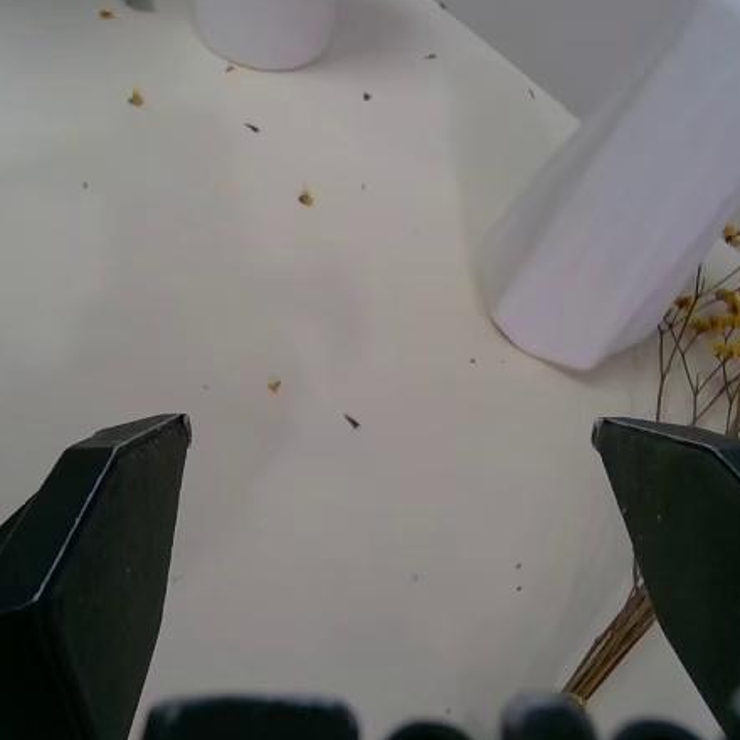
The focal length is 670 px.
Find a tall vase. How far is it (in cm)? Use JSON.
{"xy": [596, 248], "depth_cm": 24.6}
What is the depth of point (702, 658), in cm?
7.7
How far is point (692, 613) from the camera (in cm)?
7.9
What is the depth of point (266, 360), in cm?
26.8
